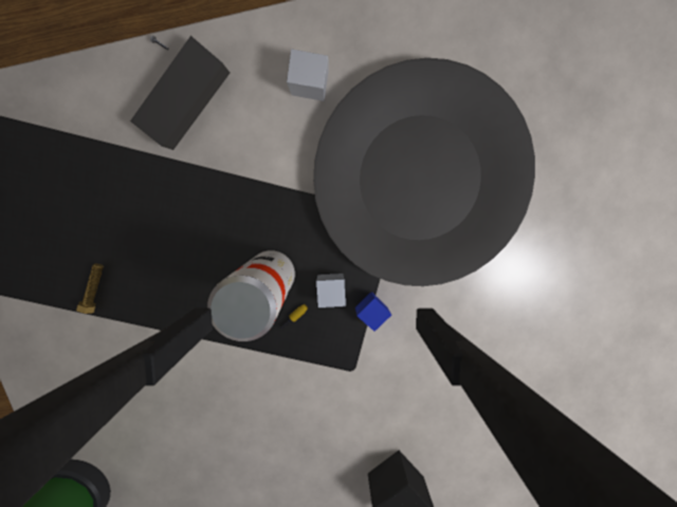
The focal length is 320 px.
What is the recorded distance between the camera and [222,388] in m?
0.400

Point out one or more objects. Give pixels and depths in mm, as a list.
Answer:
- plug (295, 315): 377 mm
- can (252, 297): 244 mm
- block (372, 312): 359 mm
- plate (424, 171): 360 mm
- bolt (91, 290): 365 mm
- cube (330, 290): 352 mm

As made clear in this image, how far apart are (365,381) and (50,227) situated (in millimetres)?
407

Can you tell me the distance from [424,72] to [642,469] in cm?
58.2

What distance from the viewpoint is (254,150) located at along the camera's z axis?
0.356 meters

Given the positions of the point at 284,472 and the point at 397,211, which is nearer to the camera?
the point at 397,211

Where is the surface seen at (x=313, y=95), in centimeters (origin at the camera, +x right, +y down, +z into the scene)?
(-2.6, -16.4, 33.5)

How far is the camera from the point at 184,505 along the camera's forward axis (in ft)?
1.394

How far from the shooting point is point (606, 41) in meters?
0.347

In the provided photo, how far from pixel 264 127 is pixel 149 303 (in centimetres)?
24.5

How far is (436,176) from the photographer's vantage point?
0.361 meters

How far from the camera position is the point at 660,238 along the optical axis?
15.06 inches

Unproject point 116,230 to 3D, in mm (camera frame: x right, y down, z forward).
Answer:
(-251, -26, 366)

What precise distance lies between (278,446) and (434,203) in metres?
0.360

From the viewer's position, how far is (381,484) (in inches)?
15.45

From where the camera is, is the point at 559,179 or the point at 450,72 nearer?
the point at 450,72

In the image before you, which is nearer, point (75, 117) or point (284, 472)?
point (75, 117)

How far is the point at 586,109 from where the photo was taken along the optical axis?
1.172 feet
